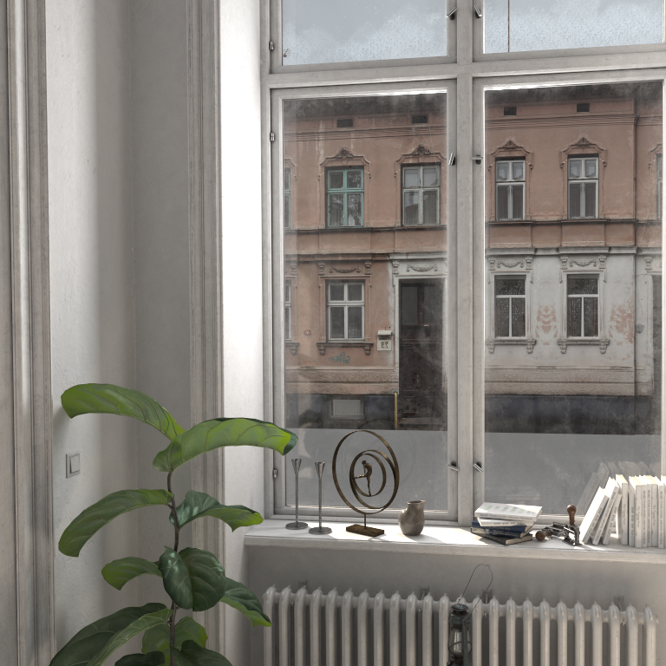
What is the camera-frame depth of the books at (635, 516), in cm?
303.7
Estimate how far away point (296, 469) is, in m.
3.232
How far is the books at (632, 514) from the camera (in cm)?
305.1
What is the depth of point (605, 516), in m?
3.016
